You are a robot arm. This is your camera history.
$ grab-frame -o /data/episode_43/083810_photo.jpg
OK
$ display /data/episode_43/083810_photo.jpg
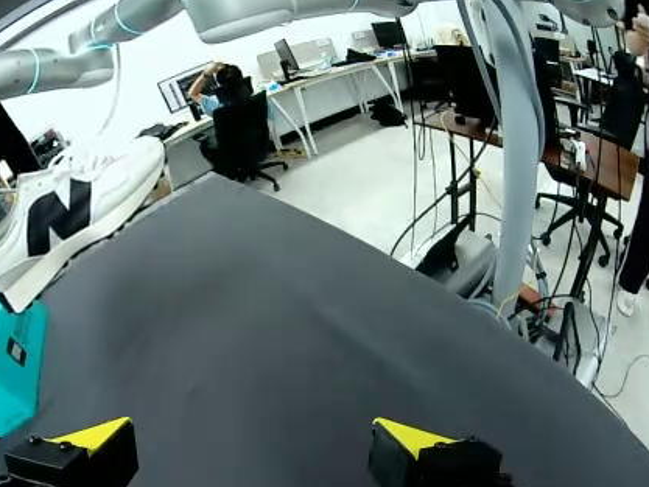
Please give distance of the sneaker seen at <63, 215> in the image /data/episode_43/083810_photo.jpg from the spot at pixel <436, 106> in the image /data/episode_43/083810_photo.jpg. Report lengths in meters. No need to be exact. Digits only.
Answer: 4.1
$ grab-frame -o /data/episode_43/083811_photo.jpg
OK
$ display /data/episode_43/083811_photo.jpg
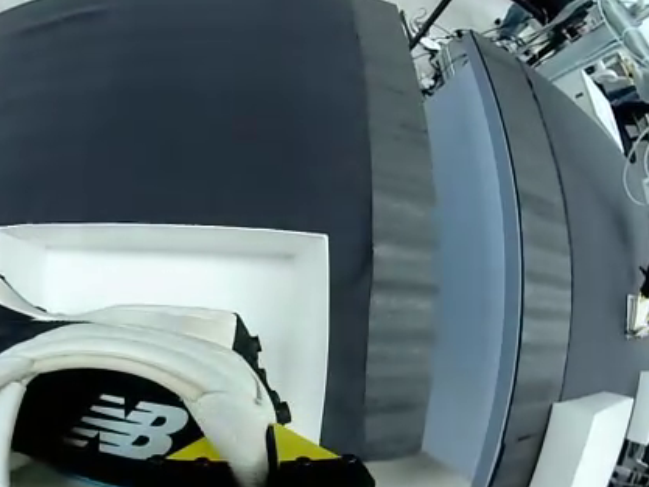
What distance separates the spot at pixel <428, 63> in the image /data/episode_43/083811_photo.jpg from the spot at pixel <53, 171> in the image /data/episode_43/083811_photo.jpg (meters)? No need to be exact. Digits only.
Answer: 2.0
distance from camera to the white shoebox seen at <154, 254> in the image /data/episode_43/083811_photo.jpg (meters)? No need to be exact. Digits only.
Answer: 0.4
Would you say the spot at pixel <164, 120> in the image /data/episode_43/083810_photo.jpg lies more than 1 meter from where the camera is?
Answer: Yep.
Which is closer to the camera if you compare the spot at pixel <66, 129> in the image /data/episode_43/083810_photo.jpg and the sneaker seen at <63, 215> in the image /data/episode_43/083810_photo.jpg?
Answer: sneaker seen at <63, 215> in the image /data/episode_43/083810_photo.jpg
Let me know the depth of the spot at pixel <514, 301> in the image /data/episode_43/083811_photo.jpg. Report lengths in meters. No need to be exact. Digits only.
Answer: 0.6
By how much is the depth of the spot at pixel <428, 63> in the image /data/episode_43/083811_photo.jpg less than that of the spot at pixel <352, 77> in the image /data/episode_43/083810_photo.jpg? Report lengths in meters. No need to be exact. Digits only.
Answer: 2.2
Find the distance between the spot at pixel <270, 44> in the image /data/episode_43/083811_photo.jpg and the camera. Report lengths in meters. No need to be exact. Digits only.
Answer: 0.5
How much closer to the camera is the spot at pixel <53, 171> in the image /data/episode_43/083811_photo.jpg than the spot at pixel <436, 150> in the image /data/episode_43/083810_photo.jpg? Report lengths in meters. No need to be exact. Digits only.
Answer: 2.4
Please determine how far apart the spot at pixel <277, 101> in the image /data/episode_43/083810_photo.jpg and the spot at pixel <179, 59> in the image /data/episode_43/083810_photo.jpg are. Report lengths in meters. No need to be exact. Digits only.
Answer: 1.1
